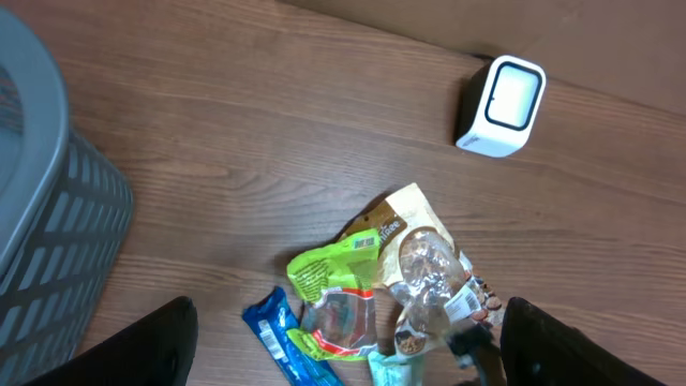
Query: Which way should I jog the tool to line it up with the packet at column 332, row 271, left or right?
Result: left
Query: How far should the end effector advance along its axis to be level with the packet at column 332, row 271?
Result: ~25.2 cm
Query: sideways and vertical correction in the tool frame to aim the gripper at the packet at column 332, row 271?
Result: left by 1.4 cm / down by 18.5 cm
